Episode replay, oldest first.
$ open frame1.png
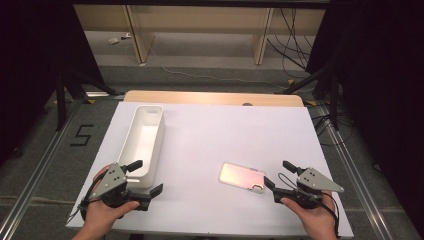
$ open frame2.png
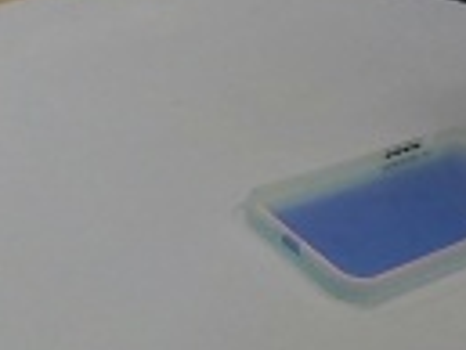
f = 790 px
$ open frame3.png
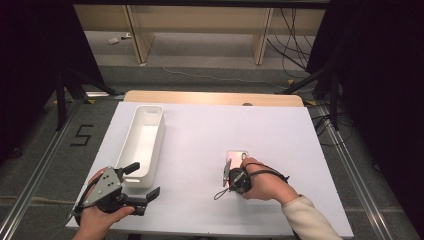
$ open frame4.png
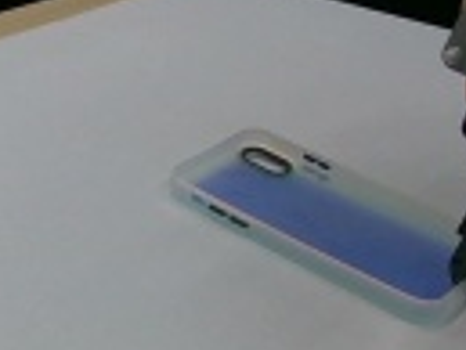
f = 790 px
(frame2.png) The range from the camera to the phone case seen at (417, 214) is 377 mm.
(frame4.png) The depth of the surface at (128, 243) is 355 mm.
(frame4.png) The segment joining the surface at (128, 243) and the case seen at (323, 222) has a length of 96 mm.
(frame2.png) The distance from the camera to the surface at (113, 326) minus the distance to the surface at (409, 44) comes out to -286 mm.
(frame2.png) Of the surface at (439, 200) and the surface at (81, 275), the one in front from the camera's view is the surface at (81, 275).
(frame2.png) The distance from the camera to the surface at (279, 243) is 341 mm.
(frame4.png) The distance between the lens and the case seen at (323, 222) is 388 mm.
